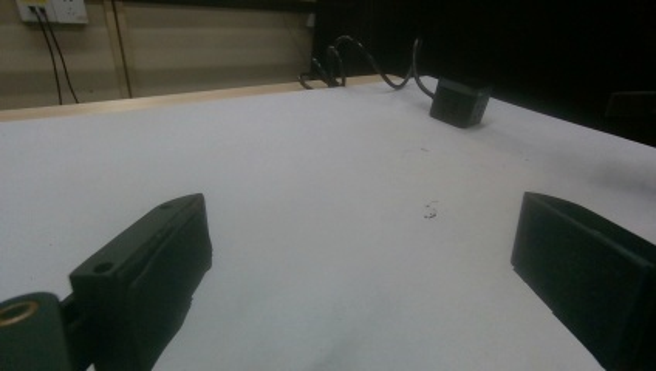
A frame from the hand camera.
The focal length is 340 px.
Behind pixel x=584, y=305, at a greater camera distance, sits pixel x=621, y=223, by 221 millimeters.
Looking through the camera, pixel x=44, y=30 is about 1083 millimeters away.
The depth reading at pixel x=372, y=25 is 1308 millimeters.
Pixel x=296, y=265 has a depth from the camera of 208 millimeters.
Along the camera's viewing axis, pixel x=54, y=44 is 1112 millimeters out.
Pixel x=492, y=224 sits 270 millimeters from the camera.
